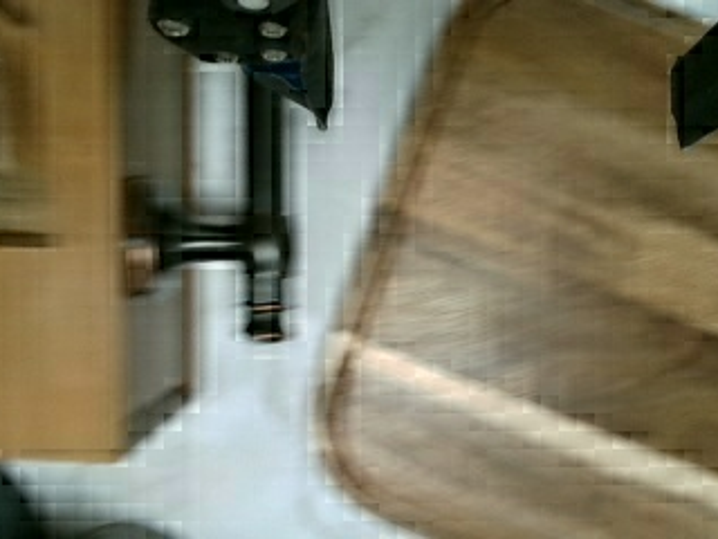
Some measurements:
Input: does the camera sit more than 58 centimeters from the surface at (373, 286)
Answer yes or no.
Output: no
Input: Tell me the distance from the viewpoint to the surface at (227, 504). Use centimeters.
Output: Along the camera's viewing axis, the surface at (227, 504) is 38.1 centimeters out.
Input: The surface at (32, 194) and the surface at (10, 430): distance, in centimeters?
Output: Measured point to point, the surface at (32, 194) and the surface at (10, 430) are 8.7 centimeters apart.
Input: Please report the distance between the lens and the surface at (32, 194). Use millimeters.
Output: From the lens, the surface at (32, 194) is about 236 millimeters away.
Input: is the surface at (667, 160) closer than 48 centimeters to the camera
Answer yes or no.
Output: yes
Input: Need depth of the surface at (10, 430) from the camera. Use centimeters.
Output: Relative to the camera, the surface at (10, 430) sits at a depth of 25.4 centimeters.
